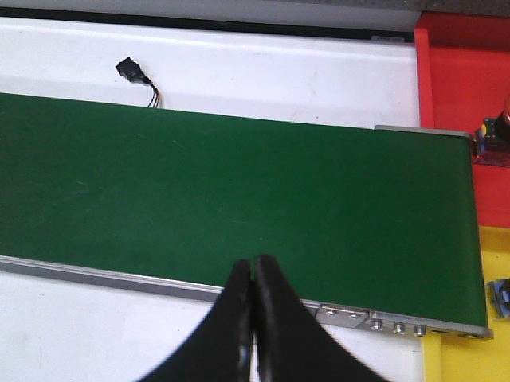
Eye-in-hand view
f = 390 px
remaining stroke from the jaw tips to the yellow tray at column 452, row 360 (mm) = 147
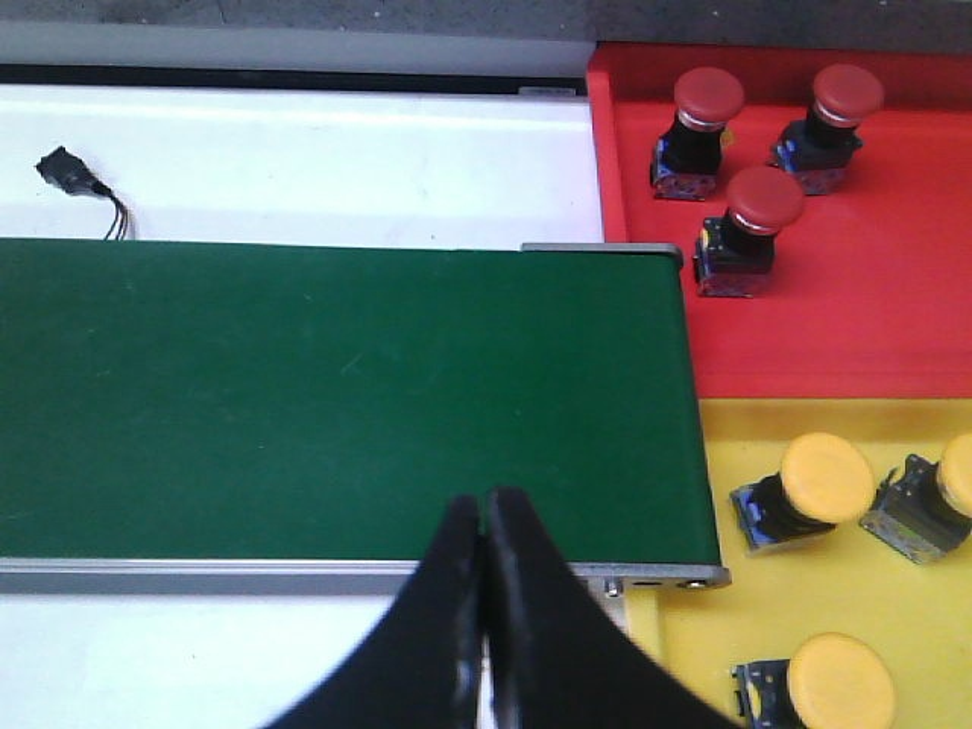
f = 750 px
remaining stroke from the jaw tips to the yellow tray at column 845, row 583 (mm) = 200
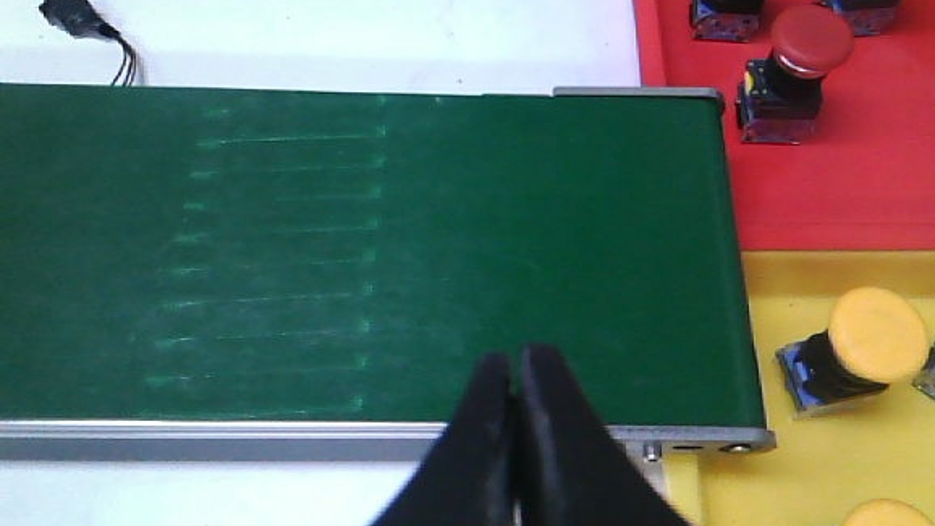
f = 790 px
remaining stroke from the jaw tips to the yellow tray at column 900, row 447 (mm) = 201
